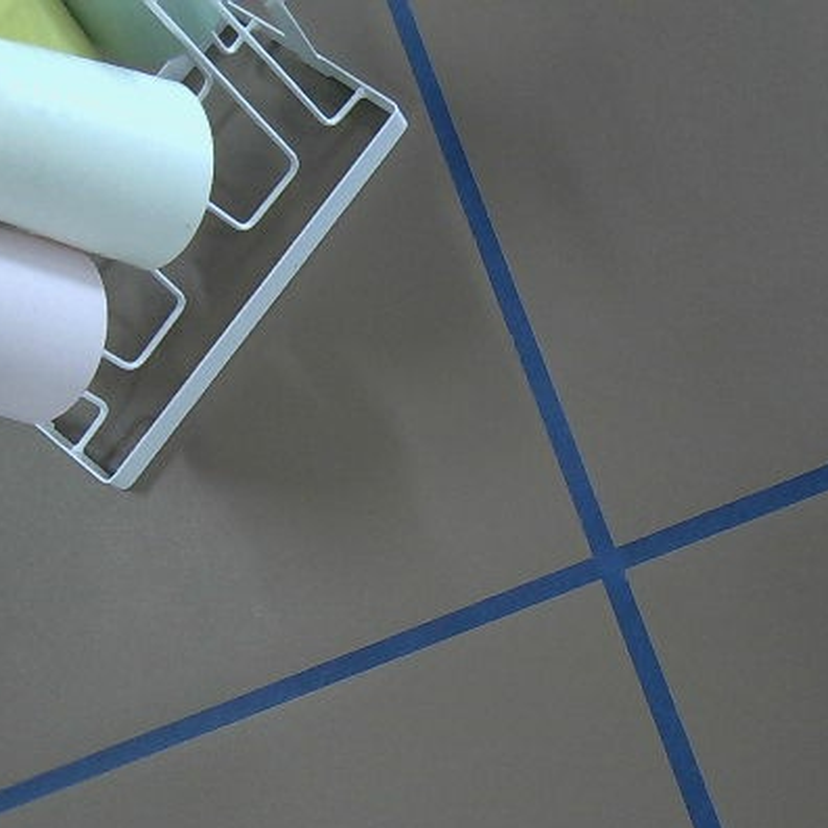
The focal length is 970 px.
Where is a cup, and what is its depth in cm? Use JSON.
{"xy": [67, 147], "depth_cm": 34.3}
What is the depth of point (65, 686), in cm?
45.2
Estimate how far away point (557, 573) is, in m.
0.410
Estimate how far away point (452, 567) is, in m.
0.420
